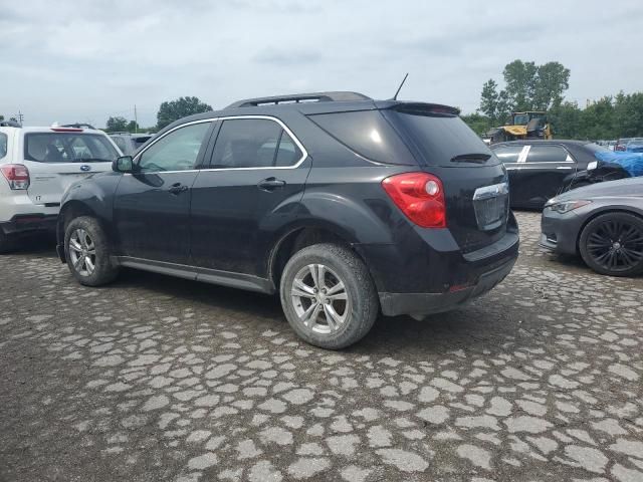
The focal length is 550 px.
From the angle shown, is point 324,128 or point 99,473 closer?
point 99,473

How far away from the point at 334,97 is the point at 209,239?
1.47 metres

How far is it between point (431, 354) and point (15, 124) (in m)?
9.01

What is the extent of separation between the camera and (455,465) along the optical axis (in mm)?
2455

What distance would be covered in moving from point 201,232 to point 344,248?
52.0 inches

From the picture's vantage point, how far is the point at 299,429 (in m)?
2.77

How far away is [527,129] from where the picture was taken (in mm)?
32500

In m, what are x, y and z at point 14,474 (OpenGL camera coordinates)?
(-1.38, -1.05, -2.46)

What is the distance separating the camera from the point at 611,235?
581cm

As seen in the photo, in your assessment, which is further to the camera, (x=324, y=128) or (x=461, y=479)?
(x=324, y=128)

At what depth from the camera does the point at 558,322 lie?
432cm

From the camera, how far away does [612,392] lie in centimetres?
315

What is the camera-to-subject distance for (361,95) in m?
4.03

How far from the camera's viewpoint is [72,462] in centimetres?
253

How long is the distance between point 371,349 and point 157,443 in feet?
5.30

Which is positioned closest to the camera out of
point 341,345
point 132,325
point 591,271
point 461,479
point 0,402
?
point 461,479

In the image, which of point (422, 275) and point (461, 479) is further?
point (422, 275)

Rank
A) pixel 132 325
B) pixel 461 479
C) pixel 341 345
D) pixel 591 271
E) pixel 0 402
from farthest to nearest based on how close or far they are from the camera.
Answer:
pixel 591 271
pixel 132 325
pixel 341 345
pixel 0 402
pixel 461 479

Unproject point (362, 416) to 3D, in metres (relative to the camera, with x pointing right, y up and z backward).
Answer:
(0.21, -0.92, -2.88)

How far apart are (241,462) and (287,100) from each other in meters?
2.82

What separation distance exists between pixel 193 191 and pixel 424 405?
8.22 feet

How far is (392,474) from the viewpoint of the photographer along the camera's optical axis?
240 cm

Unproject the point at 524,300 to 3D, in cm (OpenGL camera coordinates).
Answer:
(183, -54, -493)
